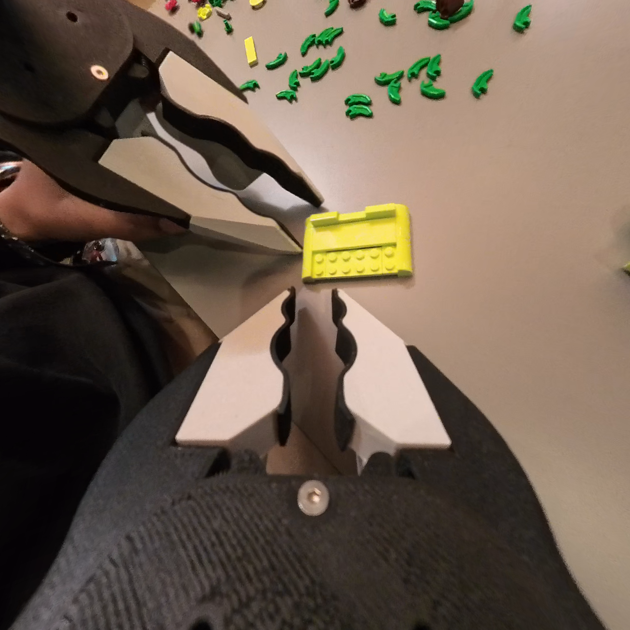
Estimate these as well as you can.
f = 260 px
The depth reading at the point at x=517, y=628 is 1.4 inches.
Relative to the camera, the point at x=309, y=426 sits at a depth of 5.6 inches.
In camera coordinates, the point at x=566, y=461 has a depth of 4.3 inches.
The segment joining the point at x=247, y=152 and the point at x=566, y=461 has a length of 8.3 inches.
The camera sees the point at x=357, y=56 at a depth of 7.8 inches.
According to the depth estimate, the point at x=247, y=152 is 5.8 inches from the camera.
